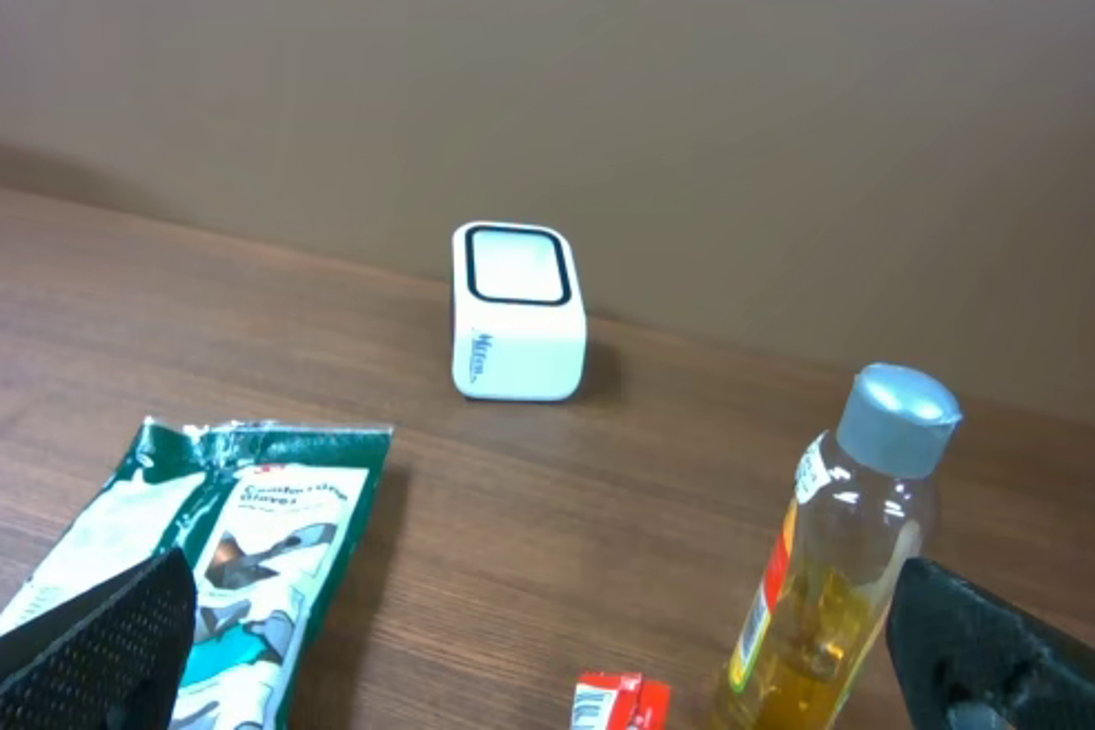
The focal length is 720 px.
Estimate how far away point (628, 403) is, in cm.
51.1
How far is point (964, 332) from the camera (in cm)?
57.3
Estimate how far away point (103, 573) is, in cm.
29.7
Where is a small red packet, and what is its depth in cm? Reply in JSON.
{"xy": [622, 699], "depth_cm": 25.0}
